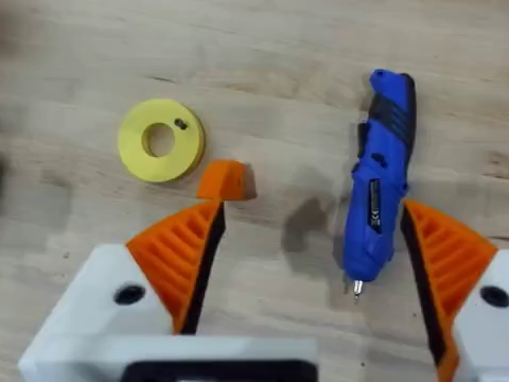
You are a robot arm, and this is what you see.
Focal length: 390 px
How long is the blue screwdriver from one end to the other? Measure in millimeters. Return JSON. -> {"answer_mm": 200}
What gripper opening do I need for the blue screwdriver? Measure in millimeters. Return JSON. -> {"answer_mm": 51}
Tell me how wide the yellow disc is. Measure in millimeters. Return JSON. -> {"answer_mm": 93}
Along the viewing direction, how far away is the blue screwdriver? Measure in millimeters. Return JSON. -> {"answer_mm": 365}
